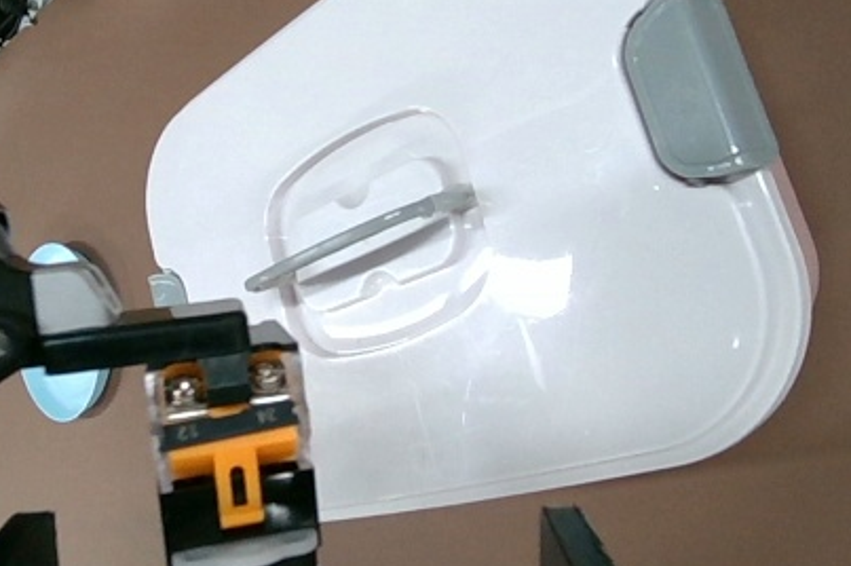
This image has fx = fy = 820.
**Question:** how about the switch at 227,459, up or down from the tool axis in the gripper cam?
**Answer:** up

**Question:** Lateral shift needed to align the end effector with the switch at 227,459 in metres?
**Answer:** left by 0.015m

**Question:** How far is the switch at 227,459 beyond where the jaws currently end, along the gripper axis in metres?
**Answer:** around 0.006m

